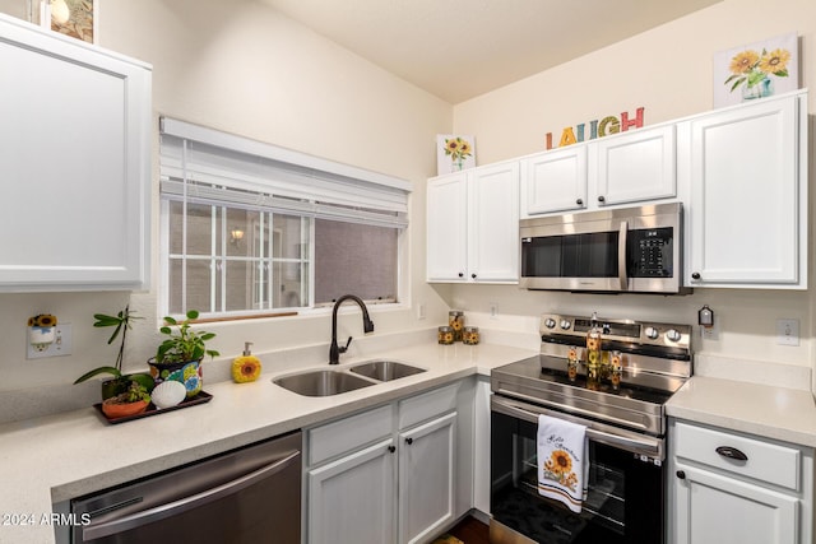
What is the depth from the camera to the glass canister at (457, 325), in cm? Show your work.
Edges: (456, 310), (456, 341)
Real size parallel to the image plane ~ 22.7 cm
Size in pixels = 341 - 310 = 31 px
Focal length ~ 400 px
Depth = focal length * real size / size in pixels = 400 * 22.7 / 31 = 292.9 cm
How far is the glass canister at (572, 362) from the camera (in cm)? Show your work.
Edges: (572, 347), (573, 380)
Real size parallel to the image plane ~ 17.7 cm
Size in pixels = sqrt((573 - 572)**2 + (380 - 347)**2) = 33 px
Depth = focal length * real size / size in pixels = 400 * 17.7 / 33 = 214.5 cm
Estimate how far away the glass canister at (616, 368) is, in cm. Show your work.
Edges: (616, 350), (615, 389)
Real size parallel to the image plane ~ 19.8 cm
Size in pixels = sqrt((616 - 615)**2 + (389 - 350)**2) = 39 px
Depth = focal length * real size / size in pixels = 400 * 19.8 / 39 = 203.1 cm
